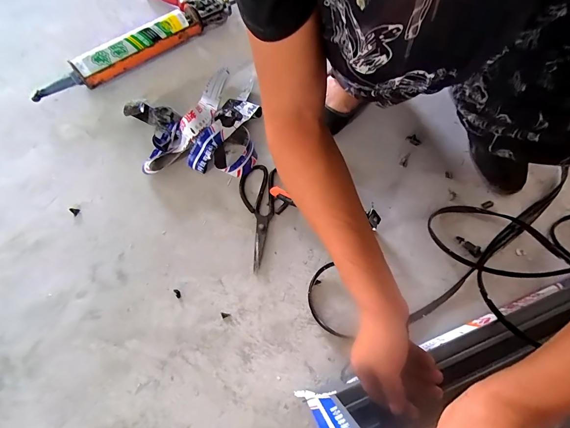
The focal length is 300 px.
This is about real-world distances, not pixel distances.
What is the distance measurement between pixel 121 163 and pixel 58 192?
0.105m

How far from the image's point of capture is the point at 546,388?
0.689 feet

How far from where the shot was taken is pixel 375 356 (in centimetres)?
31.2

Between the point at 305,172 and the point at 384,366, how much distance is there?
21.6 centimetres

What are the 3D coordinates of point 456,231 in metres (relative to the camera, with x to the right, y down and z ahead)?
(0.281, 0.029, 0.497)

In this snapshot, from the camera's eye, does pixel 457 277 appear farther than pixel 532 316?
Yes

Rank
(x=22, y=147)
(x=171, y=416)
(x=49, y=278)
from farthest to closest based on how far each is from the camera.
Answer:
(x=22, y=147) > (x=49, y=278) > (x=171, y=416)

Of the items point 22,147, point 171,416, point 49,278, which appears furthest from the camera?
point 22,147

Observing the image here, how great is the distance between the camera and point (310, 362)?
0.414 meters

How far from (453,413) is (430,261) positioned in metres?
0.268

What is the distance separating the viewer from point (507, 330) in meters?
0.398

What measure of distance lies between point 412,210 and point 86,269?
513mm

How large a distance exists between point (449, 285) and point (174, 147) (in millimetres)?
490

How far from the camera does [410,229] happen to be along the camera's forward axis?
1.613 ft

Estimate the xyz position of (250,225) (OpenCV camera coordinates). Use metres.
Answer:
(-0.054, 0.018, 0.481)

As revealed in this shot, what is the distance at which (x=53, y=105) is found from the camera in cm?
53.6

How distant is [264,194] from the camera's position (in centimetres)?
49.8

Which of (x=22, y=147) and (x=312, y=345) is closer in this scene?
(x=312, y=345)

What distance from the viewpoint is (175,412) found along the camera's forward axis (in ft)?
1.258

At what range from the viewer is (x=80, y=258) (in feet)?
1.462

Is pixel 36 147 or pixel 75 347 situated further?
pixel 36 147

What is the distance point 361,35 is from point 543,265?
496 millimetres

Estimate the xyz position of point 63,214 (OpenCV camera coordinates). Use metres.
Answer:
(-0.344, 0.001, 0.475)
